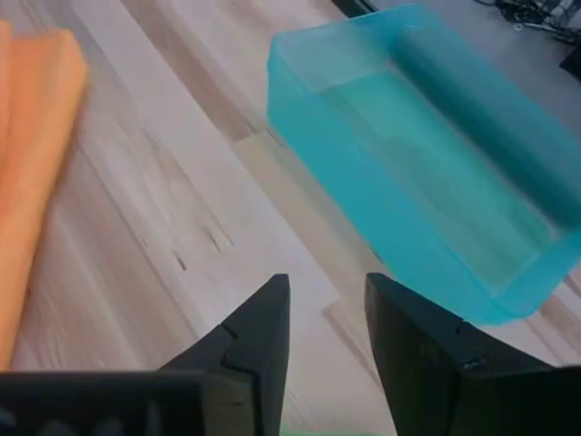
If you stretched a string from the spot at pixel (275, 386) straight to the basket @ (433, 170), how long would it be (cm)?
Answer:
Estimated: 32.8 cm.
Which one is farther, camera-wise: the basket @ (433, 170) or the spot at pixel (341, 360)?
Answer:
The basket @ (433, 170) is deeper.
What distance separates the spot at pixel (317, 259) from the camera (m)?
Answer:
Its depth is about 0.286 m.
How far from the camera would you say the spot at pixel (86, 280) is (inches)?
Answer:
It's 9.5 in away.
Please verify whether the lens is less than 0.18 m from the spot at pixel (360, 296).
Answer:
no
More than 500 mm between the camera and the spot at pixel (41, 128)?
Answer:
no
